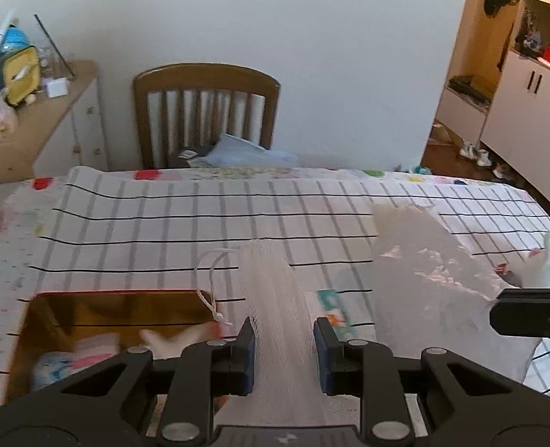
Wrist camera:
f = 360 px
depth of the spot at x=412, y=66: 47.0 in
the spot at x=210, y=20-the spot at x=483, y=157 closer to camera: The spot at x=210, y=20
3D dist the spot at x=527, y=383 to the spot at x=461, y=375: 14.1 in
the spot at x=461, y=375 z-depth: 3.1 in
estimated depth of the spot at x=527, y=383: 12.0 in
